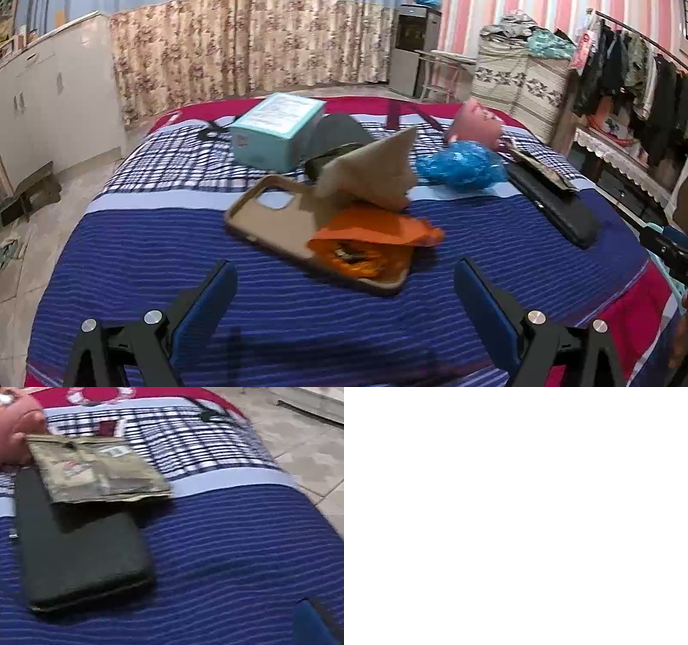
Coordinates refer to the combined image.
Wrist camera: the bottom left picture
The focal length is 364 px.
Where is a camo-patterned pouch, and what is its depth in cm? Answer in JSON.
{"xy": [101, 469], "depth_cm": 27.5}
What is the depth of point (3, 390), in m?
0.328
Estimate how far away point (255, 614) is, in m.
0.190
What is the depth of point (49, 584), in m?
0.200
